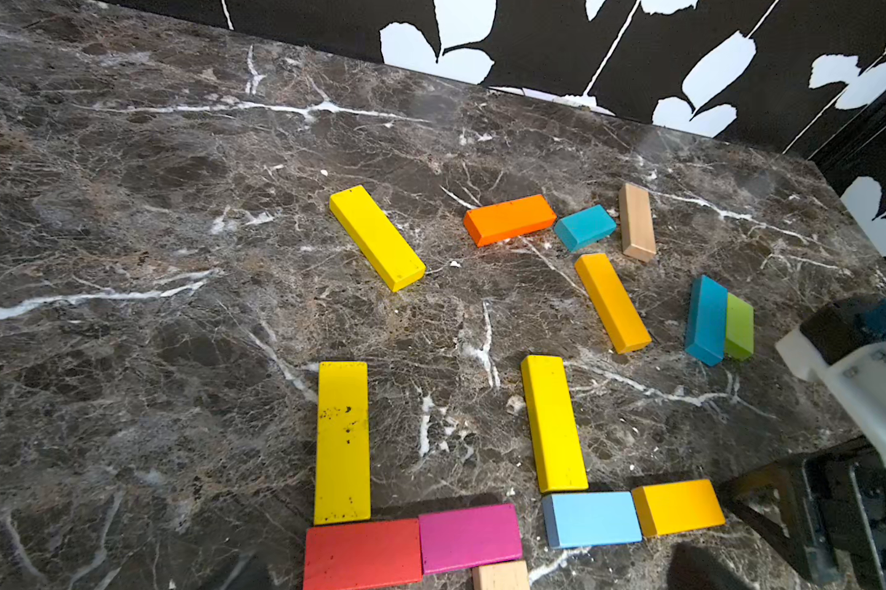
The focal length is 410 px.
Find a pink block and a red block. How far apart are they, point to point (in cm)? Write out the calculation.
Pink block: at (467, 538), depth ≈ 23.7 cm
Red block: at (360, 555), depth ≈ 21.7 cm
Gap across the image ≈ 5.6 cm
Depth gap = 23.7 − 21.7 = 2.0 cm
Straight-line distance = √(gap across the image² + depth gap²) = √(5.6² + 2.0²) = 5.9 cm
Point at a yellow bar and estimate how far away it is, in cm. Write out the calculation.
Location: (393, 259)
Opposite edges: (341, 191), (411, 282)
Span in pixels = √((411 − 341)² + (282 − 191)²) = 115 px
True span ≈ 9.3 cm
Distance = focal length × true span ÷ span in pixels = 410 × 9.3 ÷ 115 = 33.2 cm
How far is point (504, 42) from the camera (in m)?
0.498
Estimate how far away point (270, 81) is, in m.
0.392
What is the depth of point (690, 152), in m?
0.571
